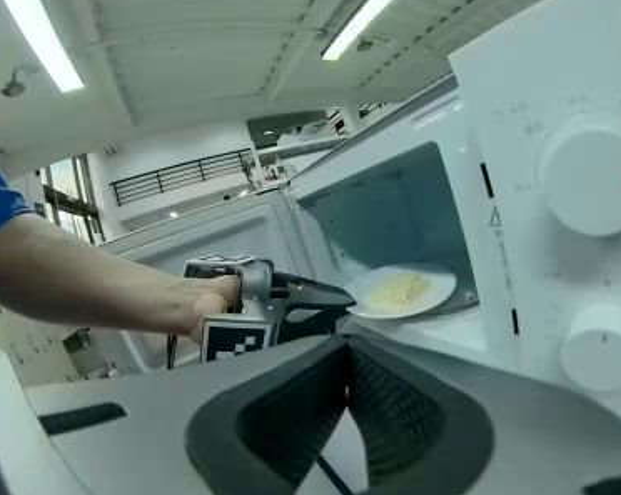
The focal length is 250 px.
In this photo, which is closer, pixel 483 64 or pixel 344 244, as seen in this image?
pixel 483 64

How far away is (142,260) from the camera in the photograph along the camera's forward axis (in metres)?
0.332

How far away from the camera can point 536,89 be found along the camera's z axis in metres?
0.061

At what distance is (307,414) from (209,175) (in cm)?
442.7

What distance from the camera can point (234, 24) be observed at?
181.0 cm

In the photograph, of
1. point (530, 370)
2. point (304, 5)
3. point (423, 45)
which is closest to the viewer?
point (530, 370)

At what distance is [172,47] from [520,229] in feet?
9.699

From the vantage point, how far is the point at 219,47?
2.104 m

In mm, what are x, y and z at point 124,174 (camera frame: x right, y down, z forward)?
(-3091, -1105, 3634)

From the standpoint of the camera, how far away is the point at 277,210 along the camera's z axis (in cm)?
39.2

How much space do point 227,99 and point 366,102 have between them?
2342 millimetres

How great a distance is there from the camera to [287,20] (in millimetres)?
1974

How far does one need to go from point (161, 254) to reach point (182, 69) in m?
2.951

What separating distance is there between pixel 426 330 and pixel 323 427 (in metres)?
0.182

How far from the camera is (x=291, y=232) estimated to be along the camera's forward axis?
1.317 feet

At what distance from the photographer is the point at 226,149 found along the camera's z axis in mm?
3983

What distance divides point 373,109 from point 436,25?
1824 mm

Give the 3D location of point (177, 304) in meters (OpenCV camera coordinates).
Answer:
(-0.116, 0.051, 0.213)

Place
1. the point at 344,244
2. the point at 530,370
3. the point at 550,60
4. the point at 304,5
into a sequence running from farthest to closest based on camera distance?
1. the point at 304,5
2. the point at 344,244
3. the point at 530,370
4. the point at 550,60

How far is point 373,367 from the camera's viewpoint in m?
0.087

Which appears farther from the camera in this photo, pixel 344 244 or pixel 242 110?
pixel 242 110

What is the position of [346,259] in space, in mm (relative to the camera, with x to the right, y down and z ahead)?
(63, 21, 445)

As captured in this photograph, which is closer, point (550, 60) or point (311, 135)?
point (550, 60)
